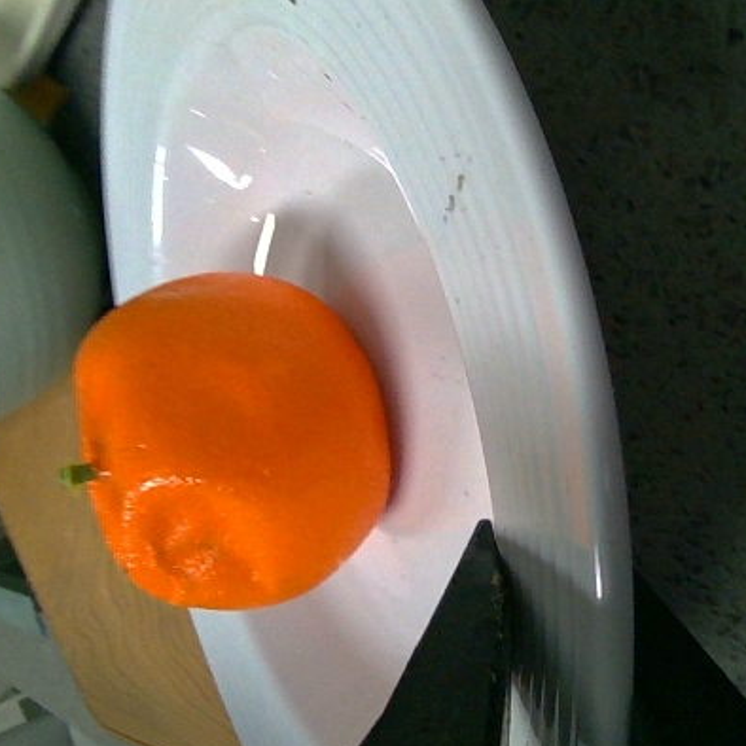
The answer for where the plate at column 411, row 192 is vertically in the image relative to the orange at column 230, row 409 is up.
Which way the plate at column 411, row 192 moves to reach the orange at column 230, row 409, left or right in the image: left.
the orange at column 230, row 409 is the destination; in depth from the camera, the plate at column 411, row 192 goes farther
